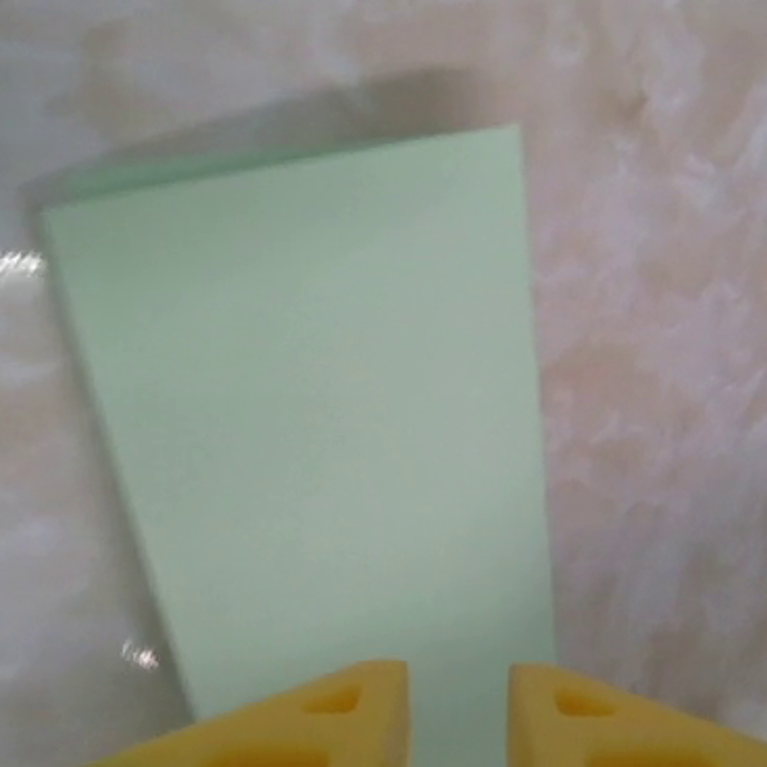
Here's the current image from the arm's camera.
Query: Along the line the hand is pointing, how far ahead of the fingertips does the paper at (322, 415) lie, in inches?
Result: about 3.1 in
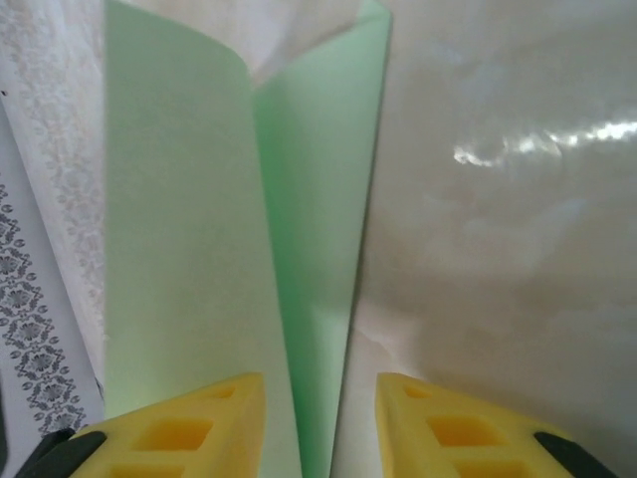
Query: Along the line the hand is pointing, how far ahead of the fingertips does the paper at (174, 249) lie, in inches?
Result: about 0.3 in
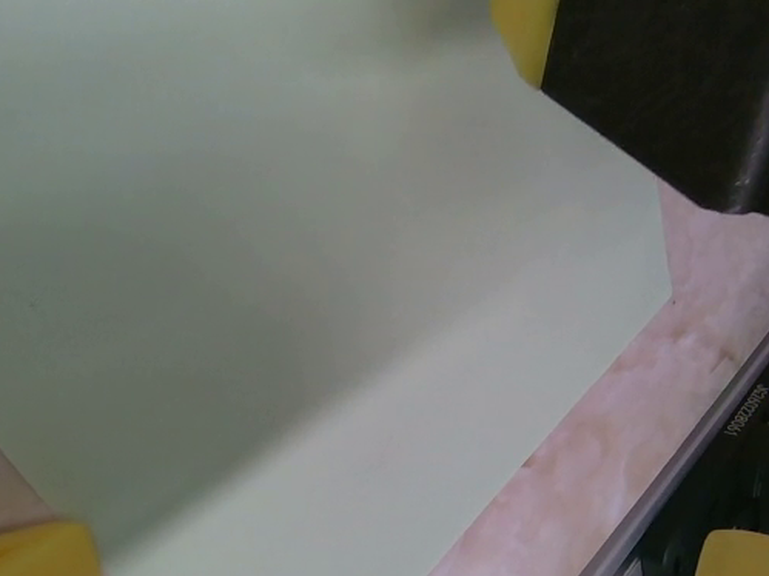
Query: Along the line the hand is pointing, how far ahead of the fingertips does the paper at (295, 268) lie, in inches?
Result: about 1.5 in
